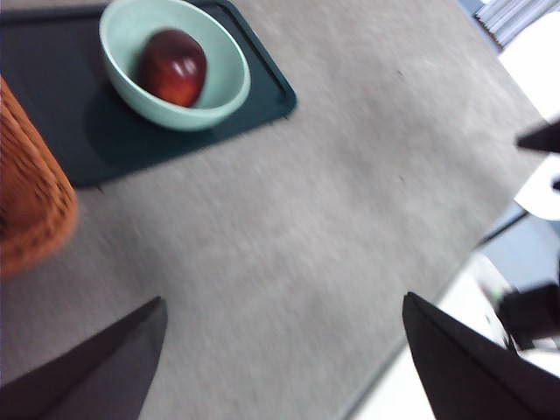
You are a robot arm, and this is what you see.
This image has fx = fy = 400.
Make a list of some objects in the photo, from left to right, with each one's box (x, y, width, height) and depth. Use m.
brown wicker basket: [0, 77, 77, 202]; 0.233 m
dark green tray: [0, 0, 297, 186]; 0.330 m
light green bowl: [100, 0, 150, 130]; 0.335 m
dark red apple: [136, 29, 70, 78]; 0.321 m

